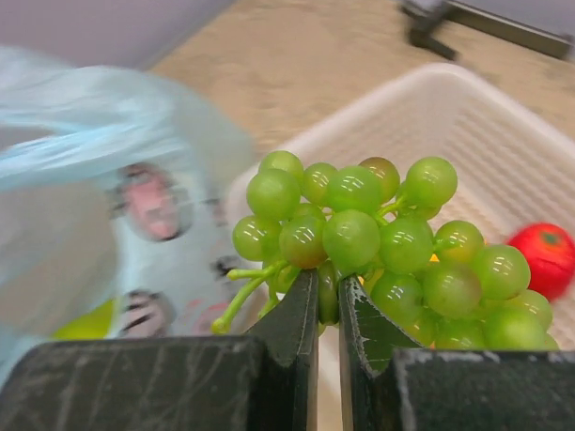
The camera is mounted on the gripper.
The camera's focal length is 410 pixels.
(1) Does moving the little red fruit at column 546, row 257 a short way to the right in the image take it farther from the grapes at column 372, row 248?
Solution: Yes.
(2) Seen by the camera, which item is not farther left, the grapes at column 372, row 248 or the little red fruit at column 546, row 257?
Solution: The little red fruit.
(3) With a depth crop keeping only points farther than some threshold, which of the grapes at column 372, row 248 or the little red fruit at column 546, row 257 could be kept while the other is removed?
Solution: The little red fruit.
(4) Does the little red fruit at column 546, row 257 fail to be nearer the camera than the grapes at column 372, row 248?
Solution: Yes.
